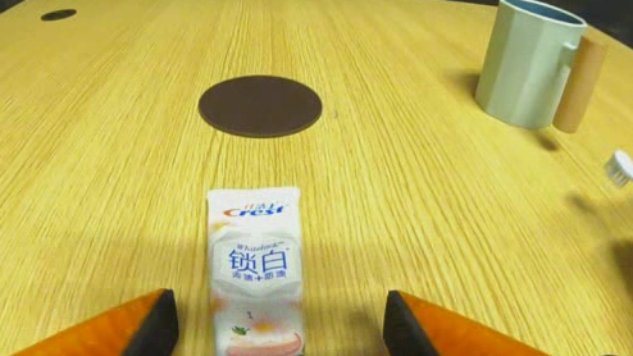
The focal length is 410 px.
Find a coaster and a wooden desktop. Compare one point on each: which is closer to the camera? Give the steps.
Coaster: at (258, 105), depth ≈ 33.2 cm
Wooden desktop: at (0, 190), depth ≈ 22.0 cm
Comparison: 22.0 < 33.2
Closer to the camera: wooden desktop
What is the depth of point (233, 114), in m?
0.320
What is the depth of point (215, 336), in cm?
15.1
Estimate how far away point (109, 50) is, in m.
0.430
